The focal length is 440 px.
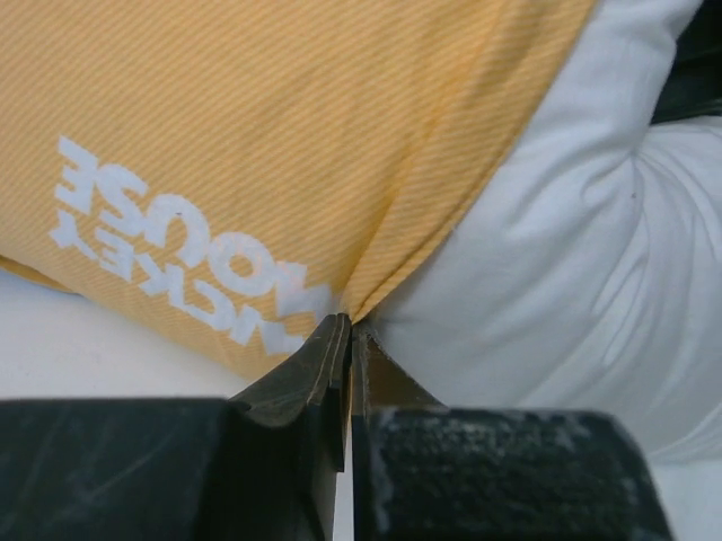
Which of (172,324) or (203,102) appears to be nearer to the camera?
(203,102)

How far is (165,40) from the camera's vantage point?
0.125m

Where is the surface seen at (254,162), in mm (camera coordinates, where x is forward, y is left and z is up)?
(130, 33, 33)

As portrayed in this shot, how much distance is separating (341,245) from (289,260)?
0.019 m

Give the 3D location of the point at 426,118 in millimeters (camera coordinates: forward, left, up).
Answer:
(120, -17, 42)

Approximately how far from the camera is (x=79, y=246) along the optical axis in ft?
0.566

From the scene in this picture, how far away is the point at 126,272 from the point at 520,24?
0.524ft

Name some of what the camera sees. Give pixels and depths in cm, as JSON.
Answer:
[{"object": "plump white pillow", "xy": [564, 259], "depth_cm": 12.8}, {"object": "mustard-yellow fabric pillowcase", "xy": [282, 124], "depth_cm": 12.5}]

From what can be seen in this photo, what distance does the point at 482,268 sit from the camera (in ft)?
0.424

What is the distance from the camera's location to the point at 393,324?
0.151 m

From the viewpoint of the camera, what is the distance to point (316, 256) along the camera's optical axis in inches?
5.38

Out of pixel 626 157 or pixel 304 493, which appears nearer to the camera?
pixel 304 493

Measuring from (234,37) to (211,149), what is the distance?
0.103 feet

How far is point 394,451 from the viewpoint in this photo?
3.2 cm

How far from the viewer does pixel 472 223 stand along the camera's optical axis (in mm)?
125

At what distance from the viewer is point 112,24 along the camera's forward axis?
12.7 centimetres

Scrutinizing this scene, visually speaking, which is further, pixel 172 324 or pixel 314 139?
pixel 172 324

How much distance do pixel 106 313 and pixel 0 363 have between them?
0.080 m
